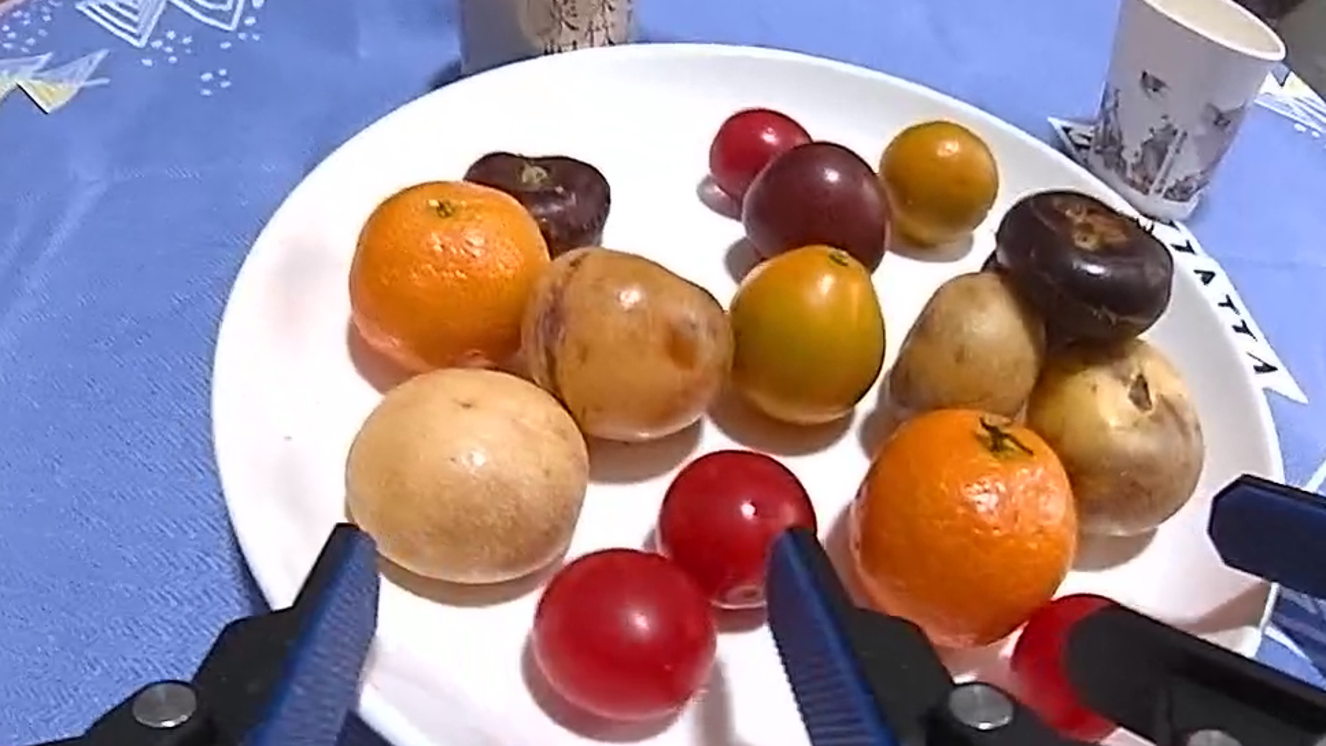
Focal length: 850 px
Prompt: check: width of the red tomato at pixel [624, 628] < 6 cm?
Response: yes

Prompt: Estimate the distance between the camera and the red tomato at pixel [624, 628]. Tell me briefly.
Response: Close to 12.7 cm.

Prompt: Camera distance of the orange fruit at pixel [449, 257]? Answer in a sentence.
Response: The depth is 18.0 cm.

Prompt: How far away does the paper cup sit from the point where this was shot? Tell me briefly.
Response: Roughly 22.8 cm from the viewpoint.

Prompt: How far are the orange fruit at pixel [449, 257] and the red tomato at pixel [624, 628] from each other? Tell me briefly.
Response: Roughly 8.9 cm in a straight line.

